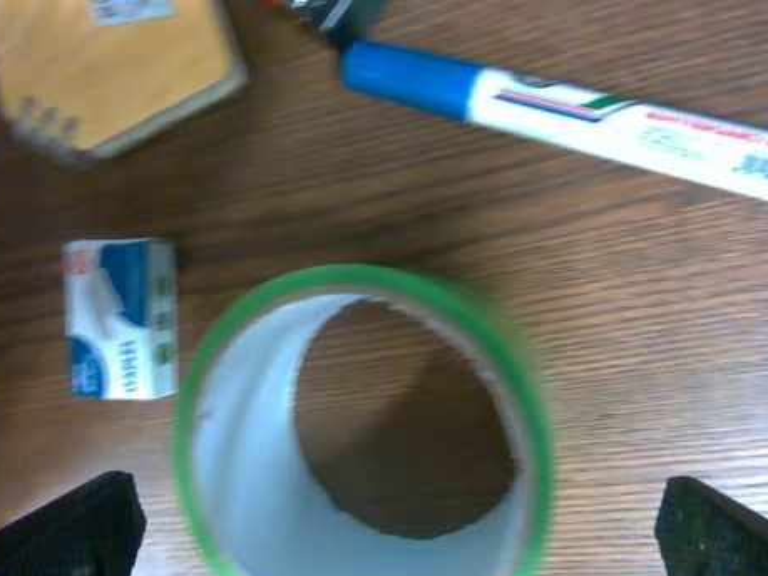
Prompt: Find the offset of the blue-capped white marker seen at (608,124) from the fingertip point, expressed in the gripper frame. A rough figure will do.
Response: Right 51 mm, up 55 mm, forward 69 mm.

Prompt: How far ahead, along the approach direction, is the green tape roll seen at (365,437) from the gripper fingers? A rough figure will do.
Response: 65 mm.

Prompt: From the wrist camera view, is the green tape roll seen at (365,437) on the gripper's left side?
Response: Yes.

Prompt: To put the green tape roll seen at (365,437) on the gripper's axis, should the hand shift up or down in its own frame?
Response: Down.

